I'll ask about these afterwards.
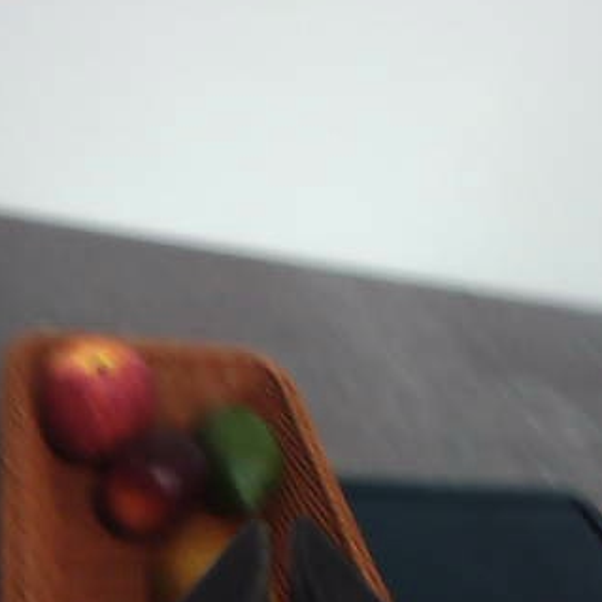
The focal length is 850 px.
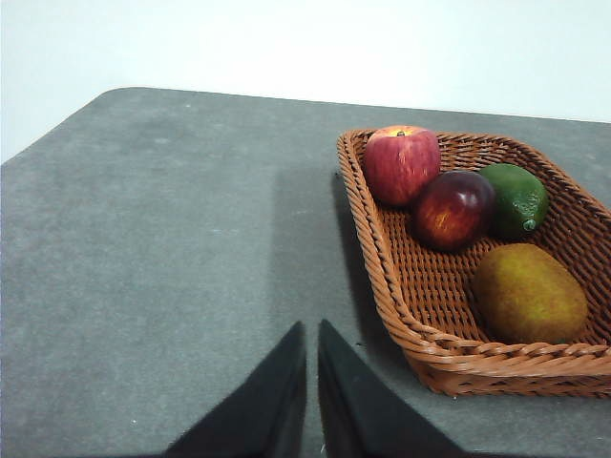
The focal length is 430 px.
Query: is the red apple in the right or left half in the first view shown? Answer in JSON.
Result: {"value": "left"}
